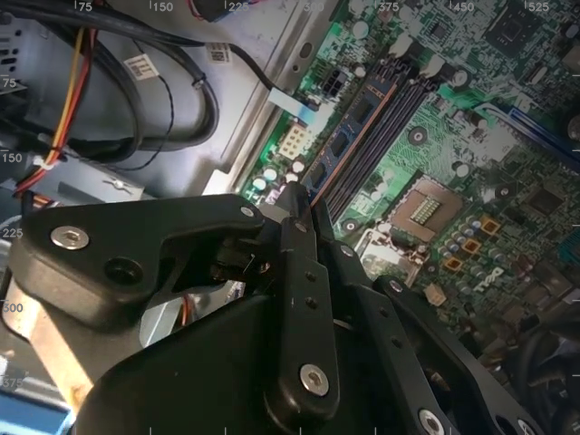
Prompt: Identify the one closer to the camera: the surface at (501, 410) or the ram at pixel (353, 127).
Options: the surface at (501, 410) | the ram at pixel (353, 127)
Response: the surface at (501, 410)

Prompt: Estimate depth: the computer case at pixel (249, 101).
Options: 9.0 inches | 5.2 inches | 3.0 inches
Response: 9.0 inches

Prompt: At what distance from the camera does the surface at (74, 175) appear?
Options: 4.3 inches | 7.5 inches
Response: 7.5 inches

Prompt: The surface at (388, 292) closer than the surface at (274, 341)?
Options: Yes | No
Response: No

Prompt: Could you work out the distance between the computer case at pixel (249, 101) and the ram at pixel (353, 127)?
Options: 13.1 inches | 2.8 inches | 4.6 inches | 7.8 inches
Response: 2.8 inches

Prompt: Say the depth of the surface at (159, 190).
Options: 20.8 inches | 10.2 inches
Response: 10.2 inches

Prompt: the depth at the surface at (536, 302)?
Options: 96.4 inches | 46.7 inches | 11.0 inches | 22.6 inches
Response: 11.0 inches

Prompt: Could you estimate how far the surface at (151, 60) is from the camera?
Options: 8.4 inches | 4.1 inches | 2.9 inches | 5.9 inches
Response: 8.4 inches

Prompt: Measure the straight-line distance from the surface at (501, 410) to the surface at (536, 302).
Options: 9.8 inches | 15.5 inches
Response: 9.8 inches

